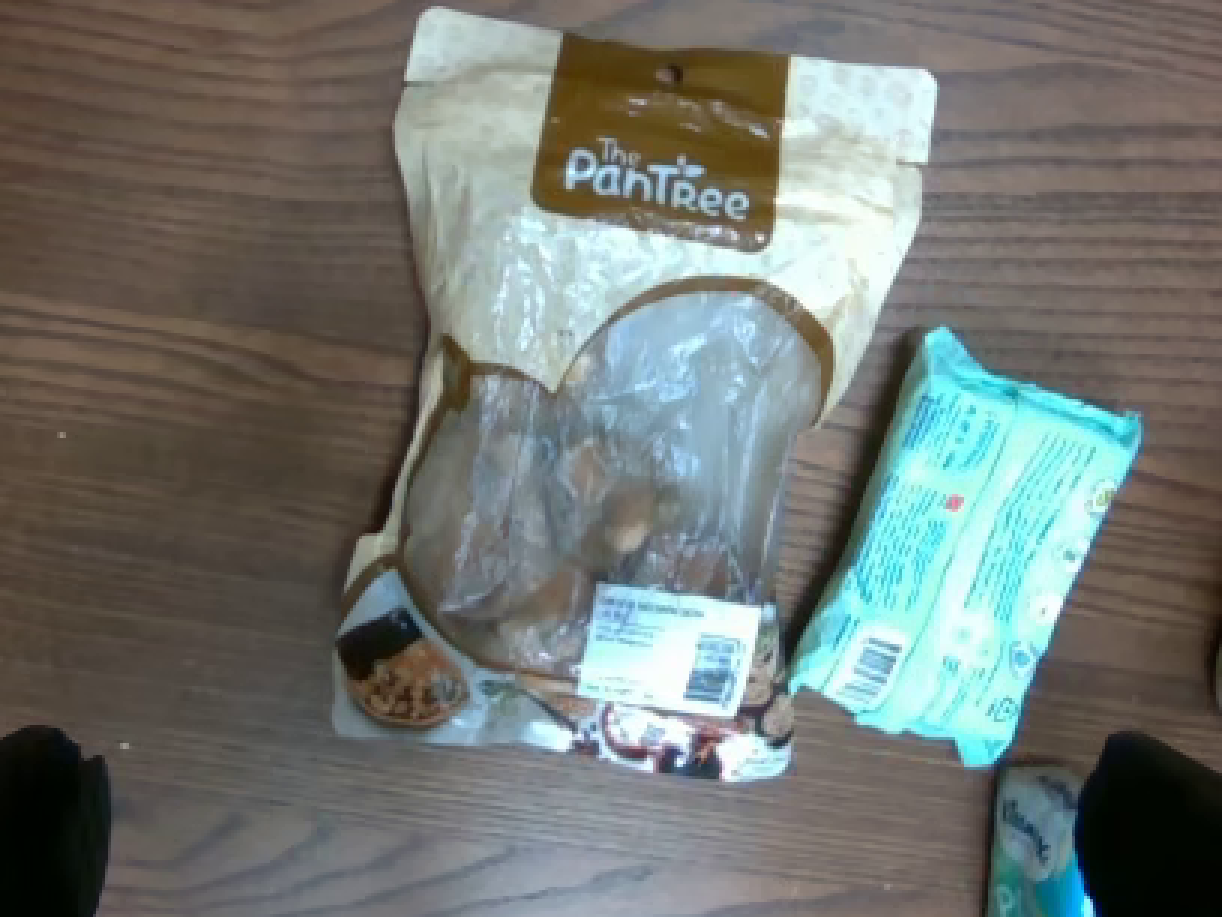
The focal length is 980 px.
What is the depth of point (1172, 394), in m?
0.321
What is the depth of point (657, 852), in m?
0.336
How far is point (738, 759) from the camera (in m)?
0.309
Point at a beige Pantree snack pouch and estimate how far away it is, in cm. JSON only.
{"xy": [666, 196], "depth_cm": 28.0}
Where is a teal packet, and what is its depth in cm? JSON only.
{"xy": [1007, 457], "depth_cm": 29.2}
